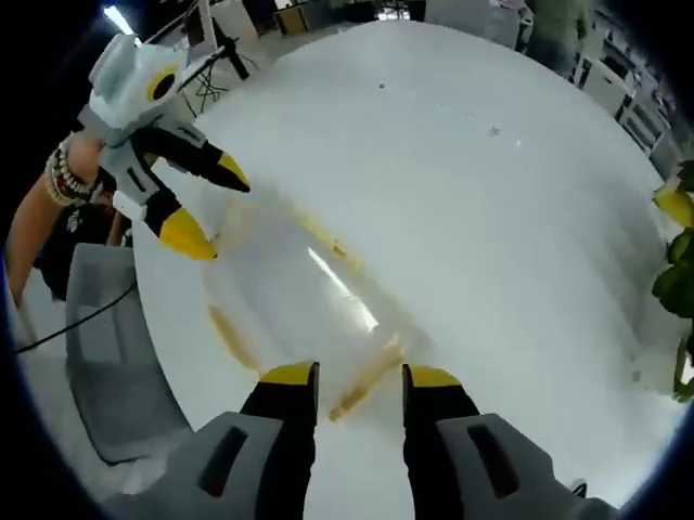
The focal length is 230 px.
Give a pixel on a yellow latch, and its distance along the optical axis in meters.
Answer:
(363, 392), 0.188 meters

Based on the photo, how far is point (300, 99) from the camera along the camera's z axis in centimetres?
35.1

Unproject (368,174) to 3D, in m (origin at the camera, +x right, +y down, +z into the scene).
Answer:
(0.015, -0.106, 0.260)

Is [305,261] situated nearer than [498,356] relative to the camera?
No

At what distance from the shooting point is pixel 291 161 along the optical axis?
0.958 feet

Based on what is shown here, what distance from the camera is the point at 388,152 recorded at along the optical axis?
26.6cm

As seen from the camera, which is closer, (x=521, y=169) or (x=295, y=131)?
(x=521, y=169)

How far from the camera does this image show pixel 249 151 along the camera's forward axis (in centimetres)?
32.3

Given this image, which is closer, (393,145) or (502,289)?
(502,289)

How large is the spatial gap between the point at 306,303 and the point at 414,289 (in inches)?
4.22

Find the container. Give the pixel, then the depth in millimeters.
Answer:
[304,287], 231 millimeters

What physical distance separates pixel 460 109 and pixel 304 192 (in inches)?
10.85

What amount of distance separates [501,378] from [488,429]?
0.16 meters

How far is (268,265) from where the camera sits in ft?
0.81

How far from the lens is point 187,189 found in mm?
337

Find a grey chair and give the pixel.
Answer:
[108,358]

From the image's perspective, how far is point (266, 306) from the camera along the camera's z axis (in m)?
0.23

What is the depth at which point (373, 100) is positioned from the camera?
0.31 metres

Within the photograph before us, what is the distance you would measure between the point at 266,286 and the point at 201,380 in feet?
0.53

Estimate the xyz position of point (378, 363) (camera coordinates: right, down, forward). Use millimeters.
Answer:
(21, 91, 195)
